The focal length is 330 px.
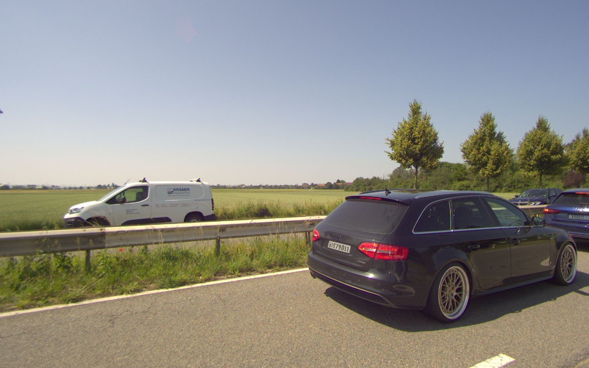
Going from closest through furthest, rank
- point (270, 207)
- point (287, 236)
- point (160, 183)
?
point (287, 236), point (160, 183), point (270, 207)

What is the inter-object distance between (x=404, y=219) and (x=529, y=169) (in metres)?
48.1

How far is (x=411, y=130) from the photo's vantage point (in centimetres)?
2937

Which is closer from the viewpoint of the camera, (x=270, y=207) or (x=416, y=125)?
(x=270, y=207)

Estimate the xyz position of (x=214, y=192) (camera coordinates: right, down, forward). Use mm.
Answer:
(-2979, 324, 12110)

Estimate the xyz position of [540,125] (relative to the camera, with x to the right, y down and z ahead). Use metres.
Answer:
(32.41, -7.40, 43.06)

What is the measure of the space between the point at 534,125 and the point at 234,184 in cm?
4695

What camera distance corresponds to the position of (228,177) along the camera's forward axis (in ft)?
41.1

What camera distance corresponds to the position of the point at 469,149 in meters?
36.2

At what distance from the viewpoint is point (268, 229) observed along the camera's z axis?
638 centimetres

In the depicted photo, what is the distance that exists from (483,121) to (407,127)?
12.9 metres

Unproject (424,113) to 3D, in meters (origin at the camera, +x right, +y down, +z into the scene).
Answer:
(11.95, -6.27, 30.20)

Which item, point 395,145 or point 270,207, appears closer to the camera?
point 270,207

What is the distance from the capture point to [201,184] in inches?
470

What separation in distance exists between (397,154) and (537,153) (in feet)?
83.2

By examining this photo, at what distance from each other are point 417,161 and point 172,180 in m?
24.1

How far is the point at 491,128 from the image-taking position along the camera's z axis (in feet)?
120

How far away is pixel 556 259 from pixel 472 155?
3551cm

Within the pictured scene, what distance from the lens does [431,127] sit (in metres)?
28.9

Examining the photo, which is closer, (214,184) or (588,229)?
(588,229)

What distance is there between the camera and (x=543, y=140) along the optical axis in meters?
42.0

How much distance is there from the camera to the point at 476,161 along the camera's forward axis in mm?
36225

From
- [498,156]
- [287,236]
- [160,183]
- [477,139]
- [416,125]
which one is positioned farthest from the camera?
[477,139]
